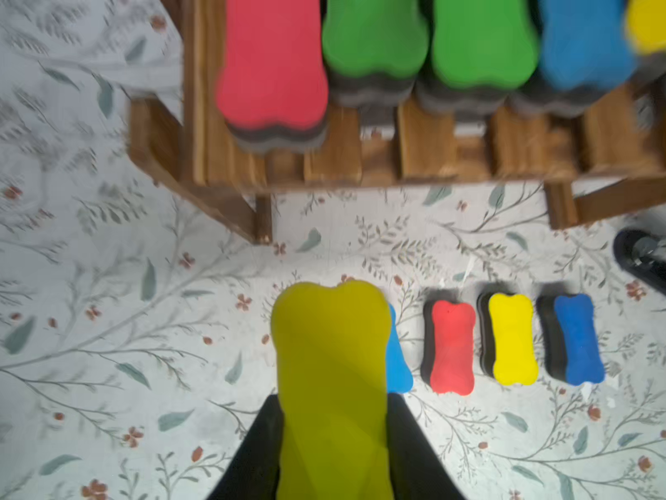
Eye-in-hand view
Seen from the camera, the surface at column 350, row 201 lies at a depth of 0.26 m.
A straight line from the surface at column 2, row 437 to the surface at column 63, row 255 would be 0.14 m long.
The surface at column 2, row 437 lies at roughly 0.22 m from the camera.
